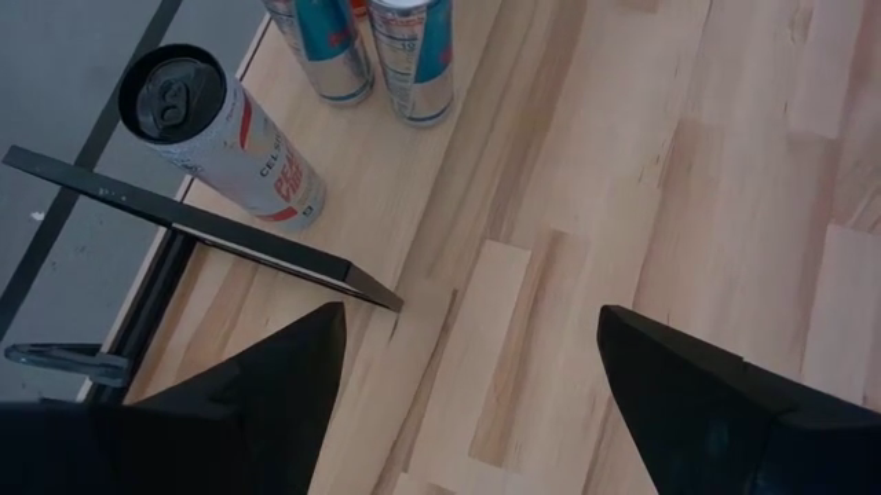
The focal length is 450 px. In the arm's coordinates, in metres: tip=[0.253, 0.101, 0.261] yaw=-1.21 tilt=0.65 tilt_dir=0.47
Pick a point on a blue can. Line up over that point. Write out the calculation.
Blue can: pixel (322, 55)
Spot straight below the gripper: (486, 371)
Error right in the picture ~ -0.107 m
Error up in the picture ~ 0.211 m
Picture right, in the arm's axes = (cos(yaw), sin(yaw)) = (cos(-1.21), sin(-1.21)) = (0.353, -0.936)
Picture up, in the arm's axes = (-sin(yaw), cos(yaw)) = (0.936, 0.353)
Move = error right * picture right + error up * picture up = -0.107 * (0.353, -0.936) + 0.211 * (0.936, 0.353) = (0.160, 0.175) m
Goal = tip + move = (0.253, 0.101) + (0.160, 0.175) = (0.413, 0.276) m
Distance to move = sqrt(0.160**2 + 0.175**2) = 0.237 m
Lined up before the move (within 0.02 m)? 0.237 >= 0.02, so no
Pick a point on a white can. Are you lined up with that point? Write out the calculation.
White can: pixel (190, 112)
Spot straight below the gripper: (486, 371)
Error right in the picture ~ -0.138 m
Error up in the picture ~ 0.114 m
Picture right, in the arm's axes = (cos(yaw), sin(yaw)) = (cos(-1.21), sin(-1.21)) = (0.353, -0.936)
Picture up, in the arm's axes = (-sin(yaw), cos(yaw)) = (0.936, 0.353)
Move = error right * picture right + error up * picture up = -0.138 * (0.353, -0.936) + 0.114 * (0.936, 0.353) = (0.058, 0.169) m
Goal = tip + move = (0.253, 0.101) + (0.058, 0.169) = (0.311, 0.270) m
Distance to move = sqrt(0.058**2 + 0.169**2) = 0.179 m
Lined up (within 0.02 m)? 0.179 >= 0.02, so no
